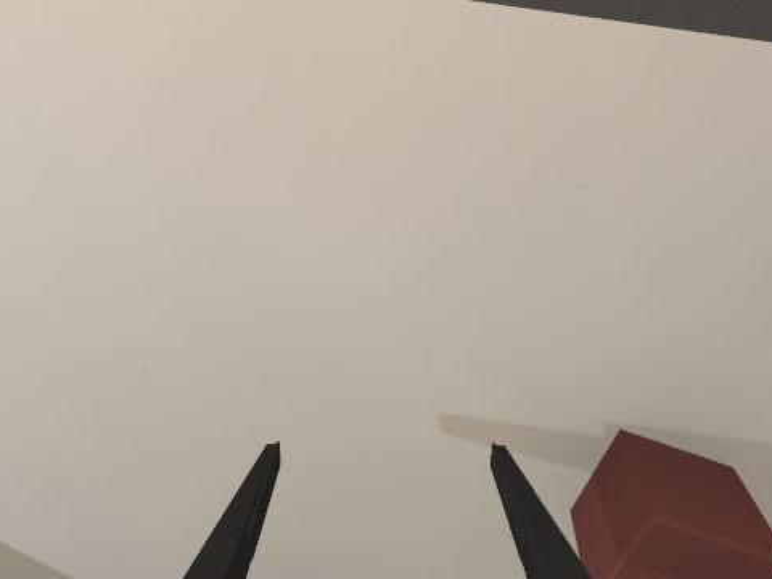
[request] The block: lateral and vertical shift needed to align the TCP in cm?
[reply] 7.7 centimeters to the right and 0.9 centimeters down
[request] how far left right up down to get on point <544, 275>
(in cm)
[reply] 4.8 centimeters to the right and 4.9 centimeters up
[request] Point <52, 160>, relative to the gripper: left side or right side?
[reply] Left
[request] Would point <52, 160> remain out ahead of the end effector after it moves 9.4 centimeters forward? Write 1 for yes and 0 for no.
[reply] 0
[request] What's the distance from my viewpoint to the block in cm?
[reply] 15.0 centimeters
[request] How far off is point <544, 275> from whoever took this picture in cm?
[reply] 16.8 centimeters
